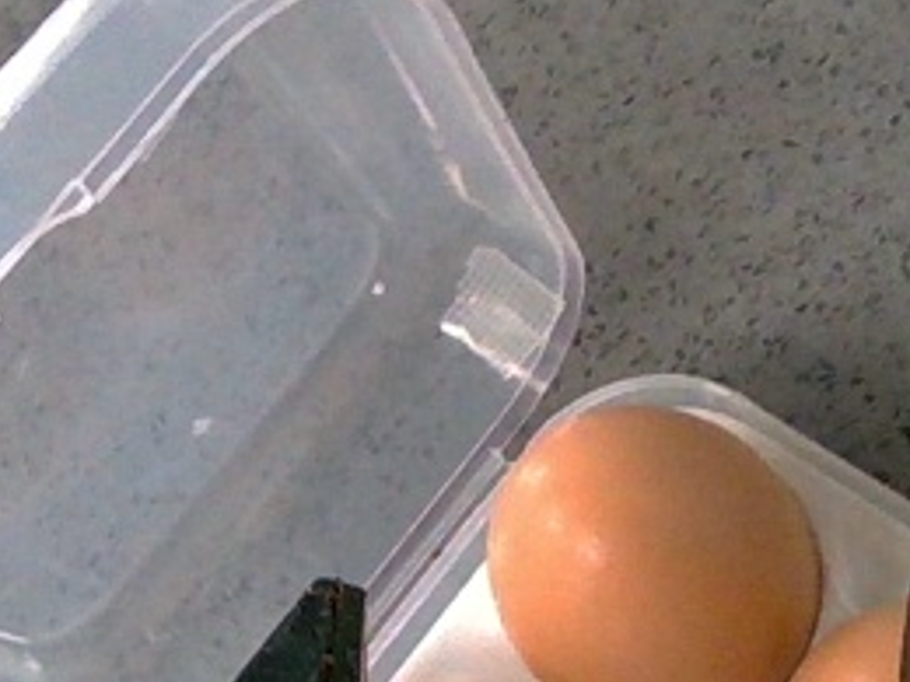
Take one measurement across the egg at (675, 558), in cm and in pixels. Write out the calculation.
Physical span ~ 4.1 cm
Edges: (487, 550), (816, 564)
Span in the image = sqrt((816 - 487)**2 + (564 - 550)**2) = 329 px
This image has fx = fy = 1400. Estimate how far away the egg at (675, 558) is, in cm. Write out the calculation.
Depth = focal length * physical span / span in the image = 1400 * 4.1 / 329 = 17.4 cm
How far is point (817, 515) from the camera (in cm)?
18.2
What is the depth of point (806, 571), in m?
0.175
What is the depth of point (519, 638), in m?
0.178
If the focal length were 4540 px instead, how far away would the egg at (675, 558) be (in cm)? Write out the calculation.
Depth = focal length * physical span / span in the image = 4540 * 4.1 / 329 = 56.6 cm
